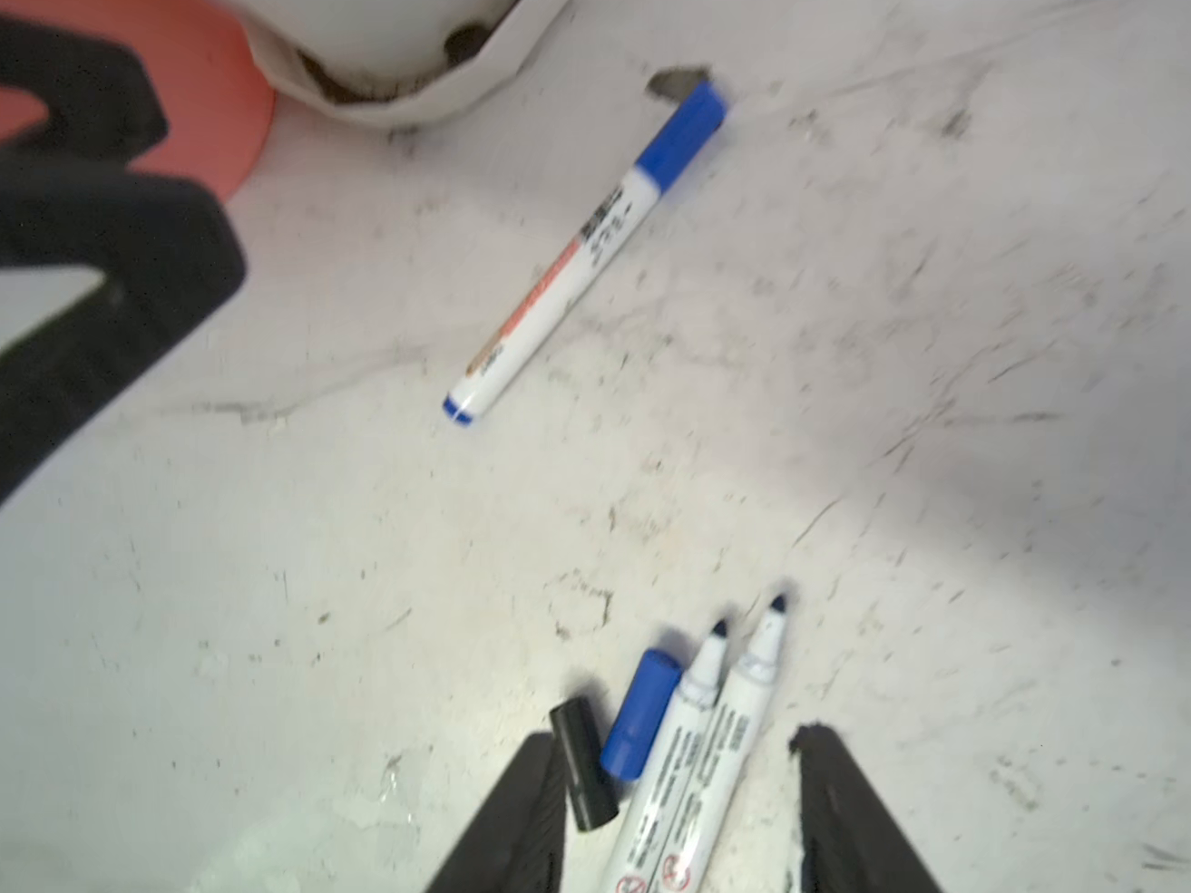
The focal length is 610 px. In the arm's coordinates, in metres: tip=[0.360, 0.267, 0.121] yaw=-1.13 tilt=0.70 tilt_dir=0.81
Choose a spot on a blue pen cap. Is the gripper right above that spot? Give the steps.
Blue pen cap: at (656, 675)
Where the gripper would land: (764, 658)
Error right in the picture ~ -0.033 m
Error up in the picture ~ -0.007 m
Picture right, in the arm's axes = (cos(yaw), sin(yaw)) = (cos(-1.13), sin(-1.13)) = (0.427, -0.904)
Picture up, in the arm's axes = (-sin(yaw), cos(yaw)) = (0.904, 0.427)
Move = error right * picture right + error up * picture up = -0.033 * (0.427, -0.904) + (-0.007) * (0.904, 0.427) = (-0.020, 0.027) m
Goal = tip + move = (0.360, 0.267) + (-0.020, 0.027) = (0.340, 0.294) m
Distance to move = sqrt((-0.020)**2 + 0.027**2) = 0.034 m
Lined up (within 0.02 m)? 0.034 >= 0.02, so no
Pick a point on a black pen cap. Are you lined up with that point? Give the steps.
Black pen cap: at (571, 717)
Where the gripper would land: (764, 658)
Error right in the picture ~ -0.062 m
Error up in the picture ~ -0.021 m
Picture right, in the arm's axes = (cos(yaw), sin(yaw)) = (cos(-1.13), sin(-1.13)) = (0.427, -0.904)
Picture up, in the arm's axes = (-sin(yaw), cos(yaw)) = (0.904, 0.427)
Move = error right * picture right + error up * picture up = -0.062 * (0.427, -0.904) + (-0.021) * (0.904, 0.427) = (-0.045, 0.047) m
Goal = tip + move = (0.360, 0.267) + (-0.045, 0.047) = (0.315, 0.314) m
Distance to move = sqrt((-0.045)**2 + 0.047**2) = 0.065 m
Lined up (within 0.02 m)? 0.065 >= 0.02, so no
